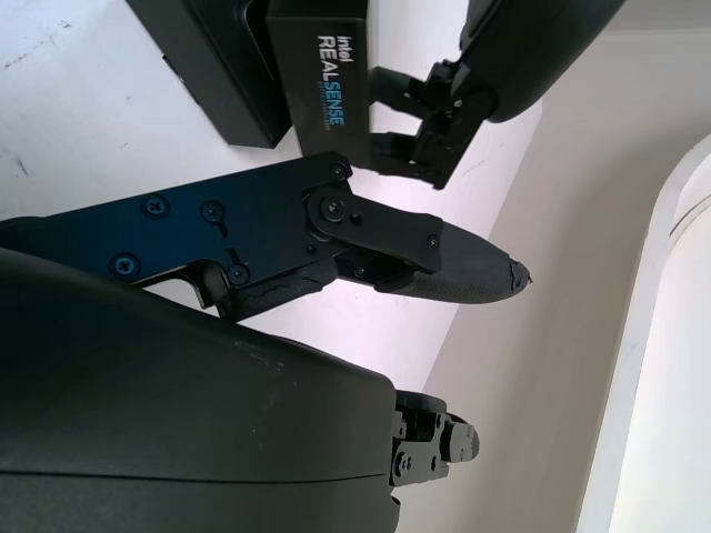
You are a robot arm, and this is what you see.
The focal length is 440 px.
> Okay, how far behind pixel (601, 304) does pixel (650, 76) sit?
A. 9.4 centimeters
B. 16.1 centimeters
C. 5.5 centimeters
D. 3.2 centimeters
B. 16.1 centimeters
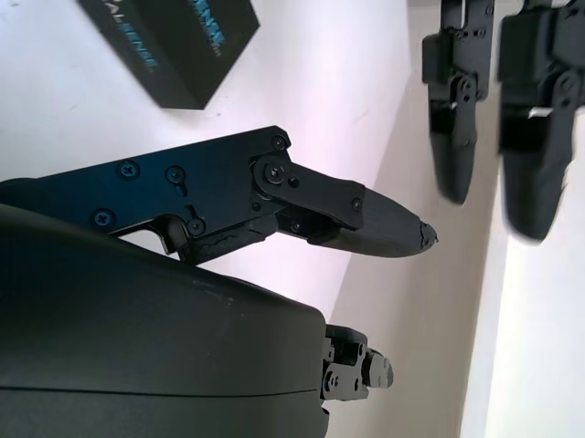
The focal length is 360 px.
> Okay, how far behind pixel (5, 119) does the box @ (173, 42) sit?
A. 1.4 centimeters
B. 2.9 centimeters
B. 2.9 centimeters
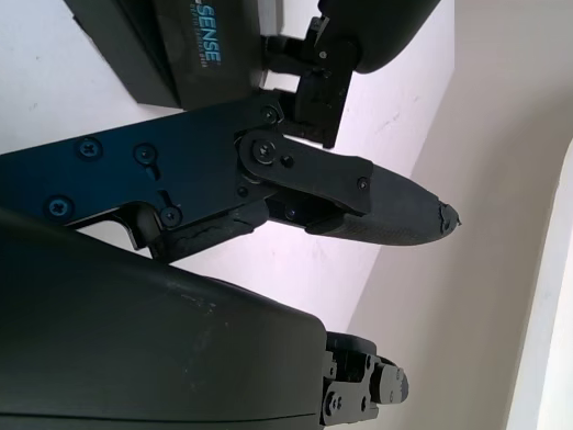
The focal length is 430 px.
> Okay, how far behind pixel (461, 316) does pixel (480, 123) sit?
A. 28.3 centimeters
B. 17.7 centimeters
B. 17.7 centimeters
